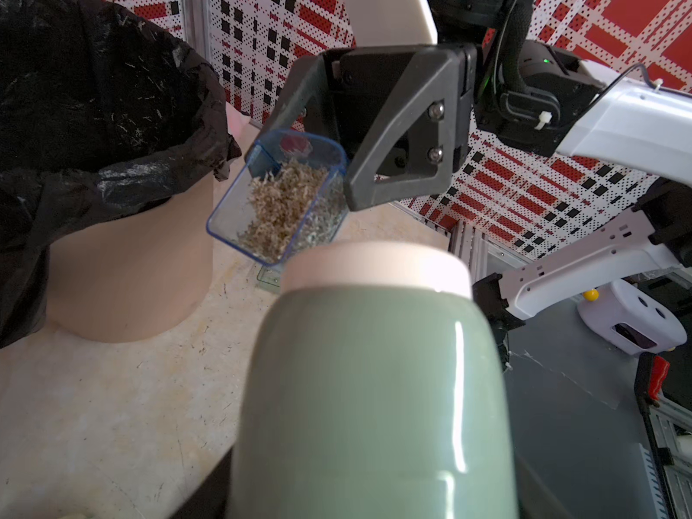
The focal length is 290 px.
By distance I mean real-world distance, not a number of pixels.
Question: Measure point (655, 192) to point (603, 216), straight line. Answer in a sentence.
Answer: Point (655, 192) and point (603, 216) are 38.4 cm apart.

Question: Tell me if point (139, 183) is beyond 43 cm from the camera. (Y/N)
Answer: N

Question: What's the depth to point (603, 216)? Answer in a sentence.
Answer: The z-distance from the camera to point (603, 216) is 62.1 cm.

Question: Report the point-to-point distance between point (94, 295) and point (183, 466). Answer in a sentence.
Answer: The real-world distance between point (94, 295) and point (183, 466) is approximately 20.9 cm.

